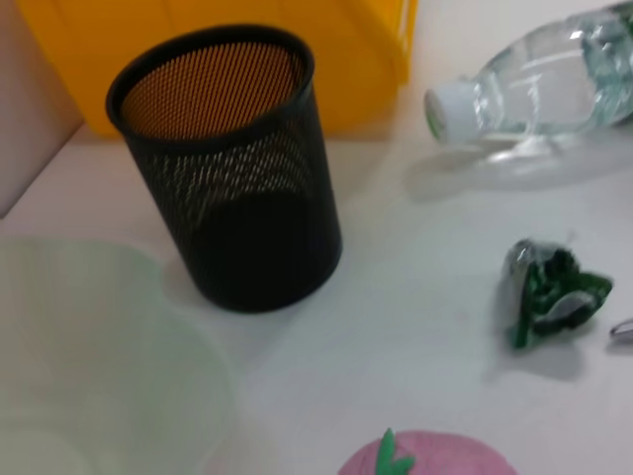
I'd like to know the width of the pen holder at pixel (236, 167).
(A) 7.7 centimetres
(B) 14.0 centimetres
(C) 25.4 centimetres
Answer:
A
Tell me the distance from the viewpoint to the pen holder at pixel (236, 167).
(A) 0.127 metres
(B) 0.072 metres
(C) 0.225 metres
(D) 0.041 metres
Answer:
C
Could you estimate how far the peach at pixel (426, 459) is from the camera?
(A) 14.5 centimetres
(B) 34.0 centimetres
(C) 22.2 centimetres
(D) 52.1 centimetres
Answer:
C
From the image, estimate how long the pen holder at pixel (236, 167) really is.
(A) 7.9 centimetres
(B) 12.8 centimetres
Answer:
B
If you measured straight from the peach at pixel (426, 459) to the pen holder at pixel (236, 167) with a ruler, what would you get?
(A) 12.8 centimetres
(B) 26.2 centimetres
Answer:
A
